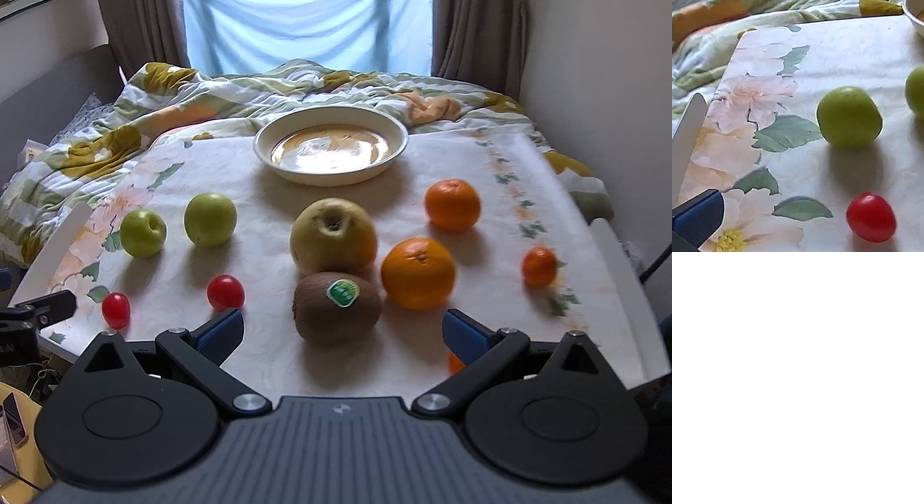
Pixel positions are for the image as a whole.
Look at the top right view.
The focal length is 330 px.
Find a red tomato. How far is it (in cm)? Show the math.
Location: (871, 217)
Edges: (854, 233), (889, 204)
Span in pixels = √((889 − 854)² + (233 − 204)²) = 45 px
Real span ≈ 2.8 cm
Distance = focal length × real span ÷ span in pixels = 330 × 2.8 ÷ 45 = 20.5 cm
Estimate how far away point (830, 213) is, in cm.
22.2
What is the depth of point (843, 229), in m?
0.211
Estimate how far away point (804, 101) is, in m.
0.319
